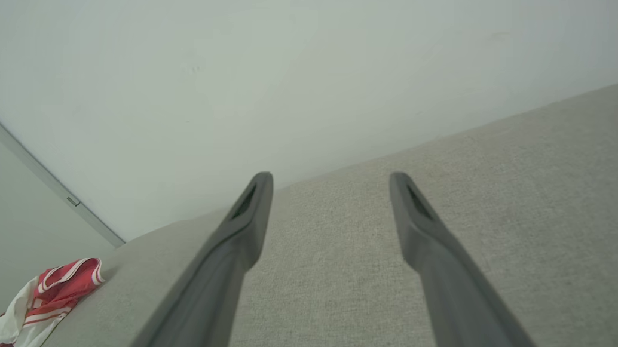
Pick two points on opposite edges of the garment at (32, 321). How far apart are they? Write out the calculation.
Physical size ≈ 8.0 cm
Edge pixels: (10, 302), (48, 336)
Size in the image = √((48 - 10)² + (336 - 302)²) = 51 px
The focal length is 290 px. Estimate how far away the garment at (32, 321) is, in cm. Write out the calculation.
Depth = focal length × physical size / size in the image = 290 × 8.0 / 51 = 45.5 cm
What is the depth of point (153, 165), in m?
0.764
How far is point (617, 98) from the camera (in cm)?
32.8
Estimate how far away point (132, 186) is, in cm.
82.4
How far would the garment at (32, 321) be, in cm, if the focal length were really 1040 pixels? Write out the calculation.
Depth = focal length × physical size / size in the image = 1040 × 8.0 / 51 = 163.1 cm
